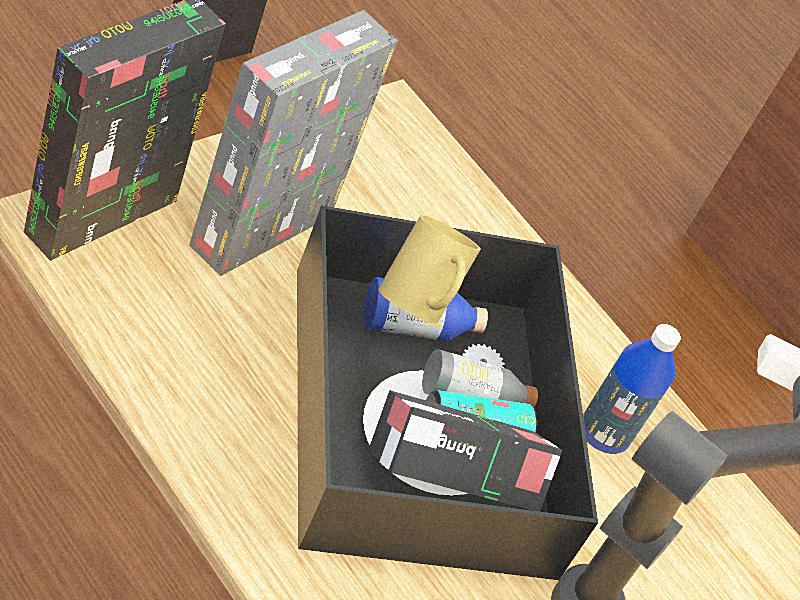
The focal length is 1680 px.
Compute the depth of the box at (290,139) in camera coordinates.
Answer: 1.90 m.
What distance separates the mug at (429,269) from the camera?
Answer: 1.91 m.
Looking at this photo, is the spot at (133,472) farther from the camera than the bottle at (474,379)?
Answer: Yep.
Determine whether the spot at (314,27) is located at a distance greater than 1.7 m from the camera.
Answer: Yep.
